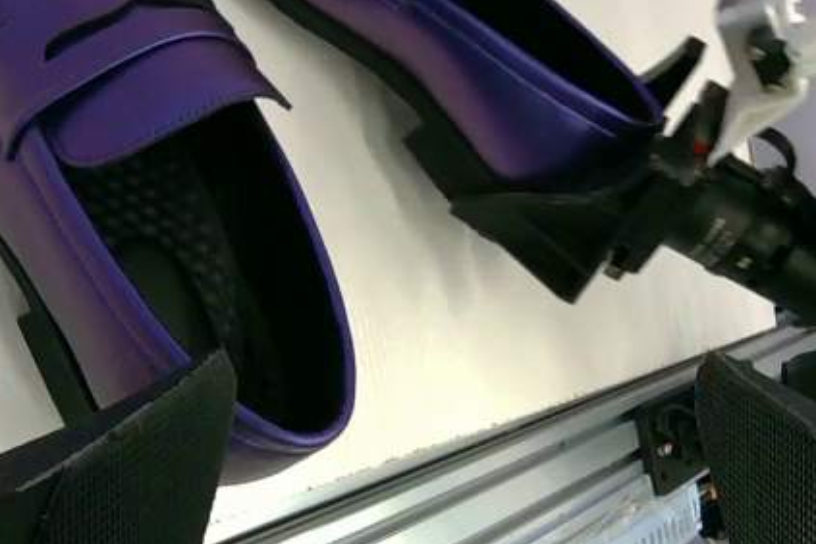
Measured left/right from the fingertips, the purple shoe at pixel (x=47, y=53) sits 5.0 inches to the left.
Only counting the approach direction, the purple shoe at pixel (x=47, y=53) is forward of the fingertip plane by 4.7 inches.
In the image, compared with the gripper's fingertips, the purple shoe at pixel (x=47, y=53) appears higher.
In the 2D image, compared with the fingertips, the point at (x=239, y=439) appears lower.
